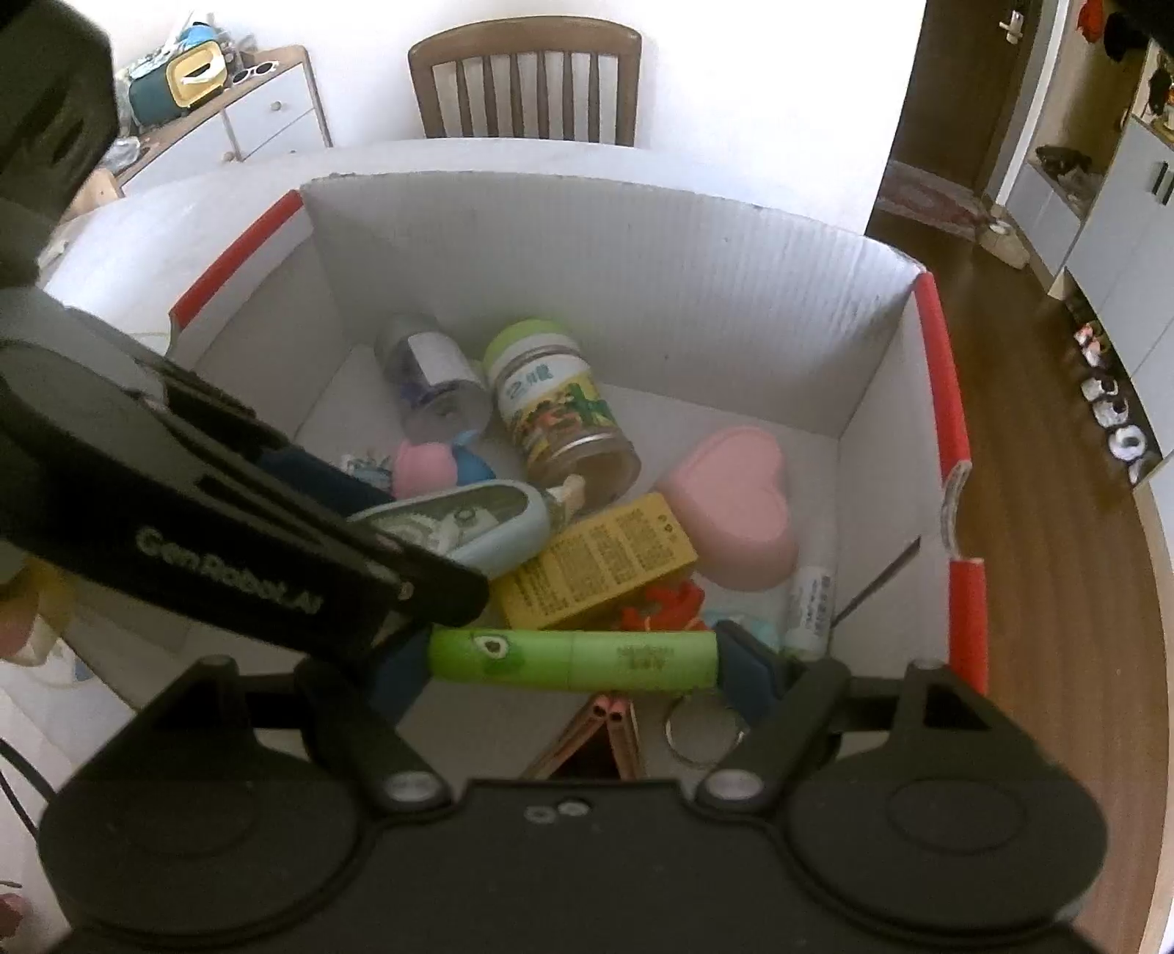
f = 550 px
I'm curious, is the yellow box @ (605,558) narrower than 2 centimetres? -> no
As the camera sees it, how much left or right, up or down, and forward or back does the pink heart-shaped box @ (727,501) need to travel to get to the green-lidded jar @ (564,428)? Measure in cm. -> 6.3 left; 2.7 up; 0.5 back
